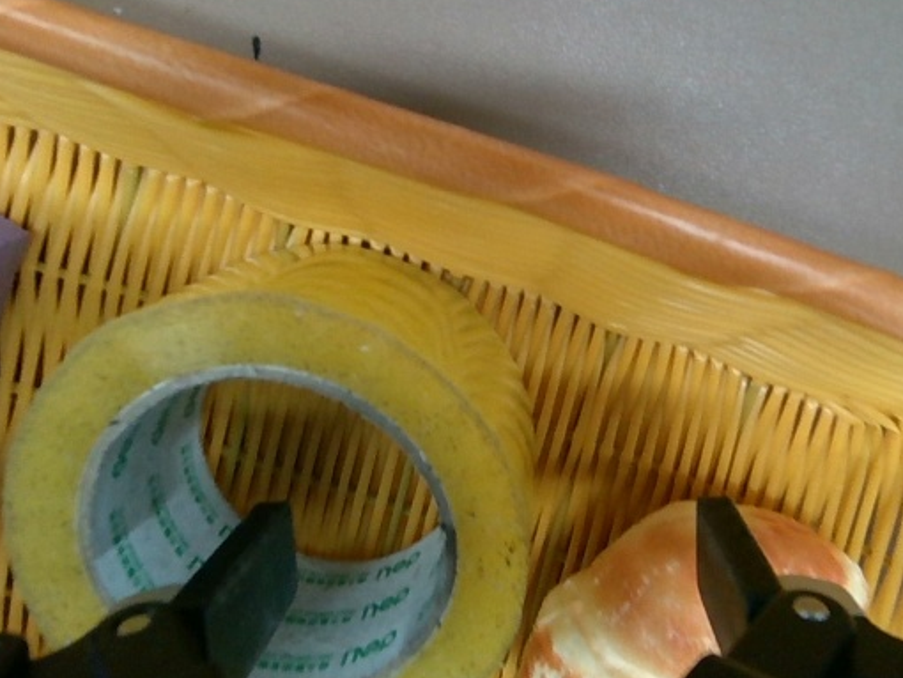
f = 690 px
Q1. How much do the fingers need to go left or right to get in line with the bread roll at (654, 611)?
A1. right: 1.5 in

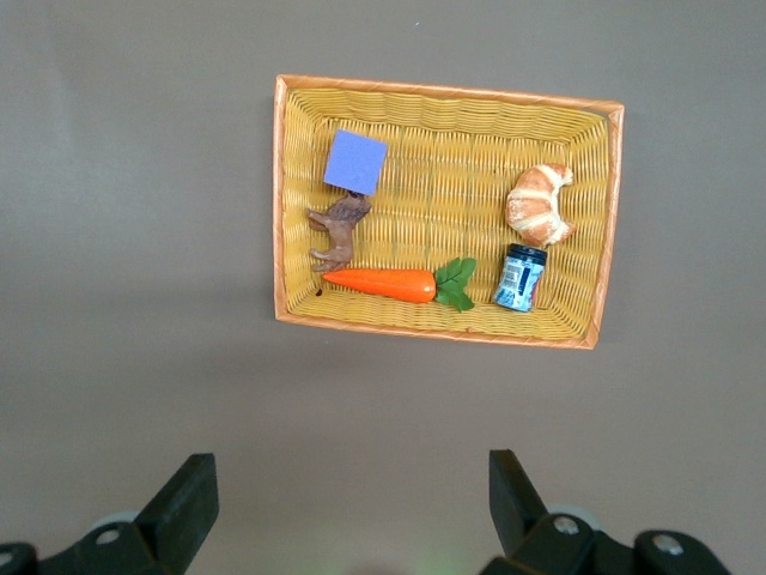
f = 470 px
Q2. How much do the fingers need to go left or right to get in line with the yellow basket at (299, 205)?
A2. left: 3.6 in

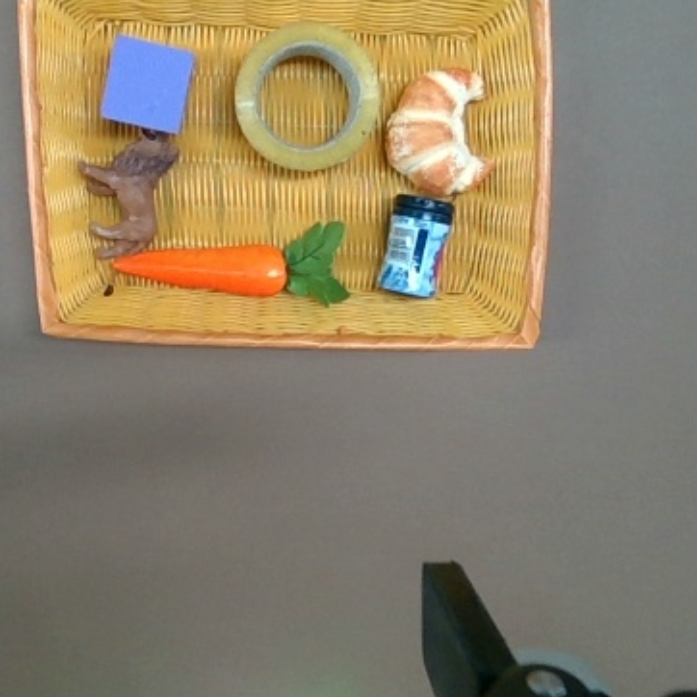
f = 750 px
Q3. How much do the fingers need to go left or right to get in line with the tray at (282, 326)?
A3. right: 1.4 in

